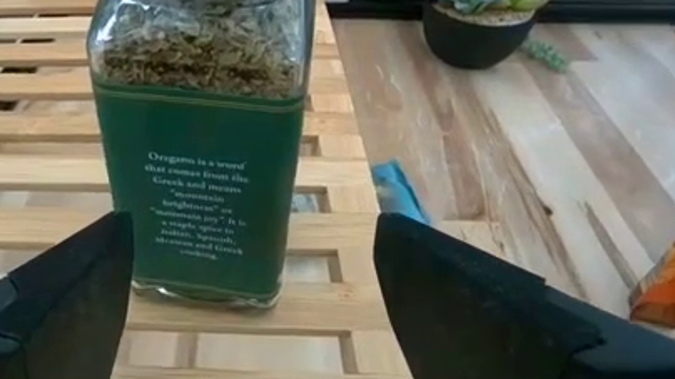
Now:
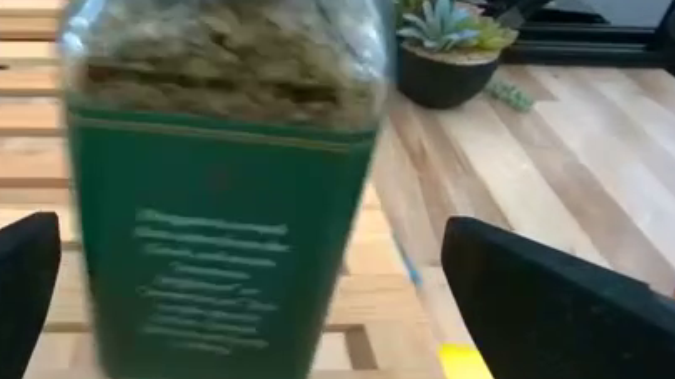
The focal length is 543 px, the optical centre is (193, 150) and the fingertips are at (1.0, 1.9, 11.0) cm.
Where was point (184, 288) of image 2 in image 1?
[180, 208]
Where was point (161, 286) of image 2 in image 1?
[163, 207]
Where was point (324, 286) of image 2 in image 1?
[281, 208]
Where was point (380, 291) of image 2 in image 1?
[354, 225]
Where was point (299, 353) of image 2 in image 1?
[268, 259]
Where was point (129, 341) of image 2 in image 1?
[145, 250]
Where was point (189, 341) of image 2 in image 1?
[187, 249]
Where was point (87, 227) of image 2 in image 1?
[111, 169]
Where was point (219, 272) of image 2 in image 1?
[203, 197]
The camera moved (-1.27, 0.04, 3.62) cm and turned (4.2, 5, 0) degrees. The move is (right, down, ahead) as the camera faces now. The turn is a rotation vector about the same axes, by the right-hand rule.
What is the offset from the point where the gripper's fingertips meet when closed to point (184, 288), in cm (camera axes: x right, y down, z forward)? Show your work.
Same point in image 1: (180, 208)
Lens distortion: small
Corrected for the turn = (180, 208) rotated by (-4.2, -5, 0) degrees = (132, 249)
Shift in x = 132 - 184 = -52 px
Pixels from centre = 132 - 193 = -61 px
Depth = (focal length × move right - pixels from centre × move ahead) / shift = (543 × (-1.27) - (-61) × 3.62) / (-52) = (-689.61 - (-220.82)) / (-52) = -468.79 / (-52) = 9.0 cm
Right of the camera = (x - centre x) × depth / focal length = (184 - 193) × 9.0 / 543 = -0.1 cm
Down from the camera = (y - centre y) × depth / focal length = (288 - 150) × 9.0 / 543 = 2.3 cm
From the fingertips = (right, down, depth) - fingertips = (-0.1, 2.3, 9.0) - (1.0, 1.9, 11.0) = (-1.1, 0.4, -2.0) cm
Between the fingers? yes
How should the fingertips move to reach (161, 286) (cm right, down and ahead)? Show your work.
Same point in image 1: (163, 207)
Lens distortion: small
Corrected for the turn = (163, 207) rotated by (-4.2, -5, 0) degrees = (115, 248)
Shift in x = 115 - 161 = -46 px
Pixels from centre = 115 - 193 = -78 px
Depth = (focal length × move right - pixels from centre × move ahead) / shift = (543 × (-1.27) - (-78) × 3.62) / (-46) = (-689.61 - (-282.36)) / (-46) = -407.25 / (-46) = 8.9 cm
Right of the camera = (x - centre x) × depth / focal length = (161 - 193) × 8.9 / 543 = -0.5 cm
Down from the camera = (y - centre y) × depth / focal length = (286 - 150) × 8.9 / 543 = 2.2 cm
From the fingertips = (right, down, depth) - fingertips = (-0.5, 2.2, 8.9) - (1.0, 1.9, 11.0) = (-1.5, 0.3, -2.1) cm
Between the fingers? yes
